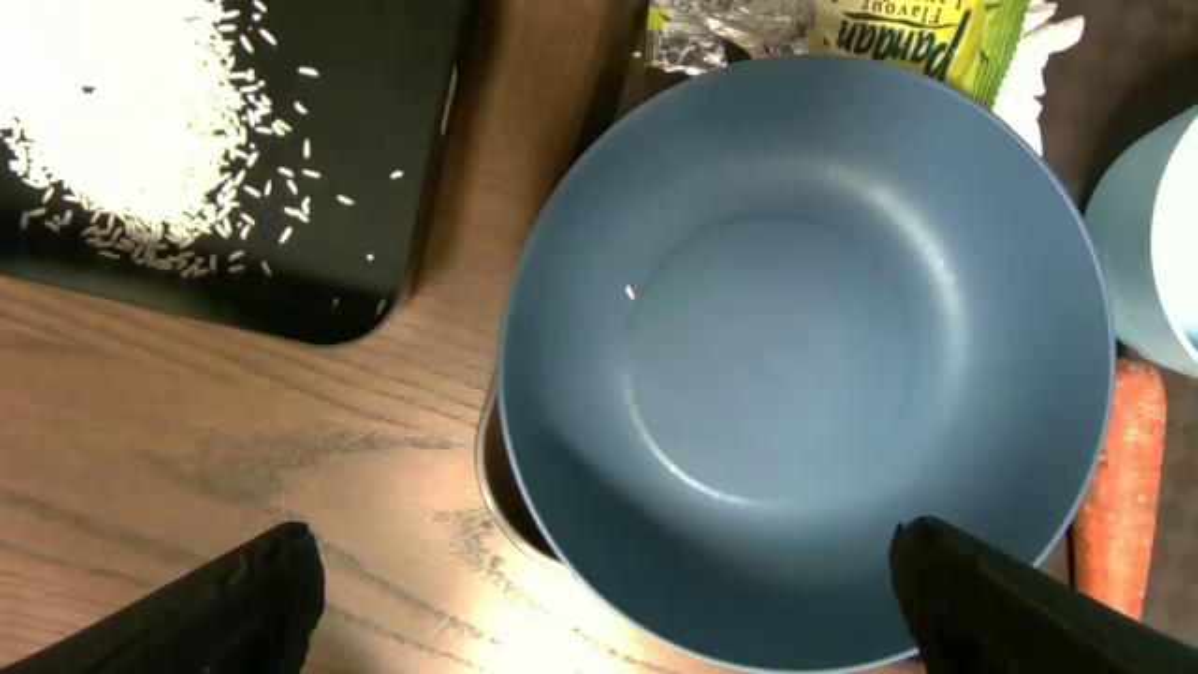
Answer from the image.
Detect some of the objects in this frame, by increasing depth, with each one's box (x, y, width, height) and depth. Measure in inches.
light blue cup: [1086, 107, 112, 269], 8.1 in
yellow pandan flavour packet: [811, 0, 217, 107], 8.1 in
orange carrot: [1074, 359, 92, 261], 9.1 in
black tray: [0, 0, 470, 344], 9.1 in
blue-gray bowl: [500, 56, 614, 614], 9.5 in

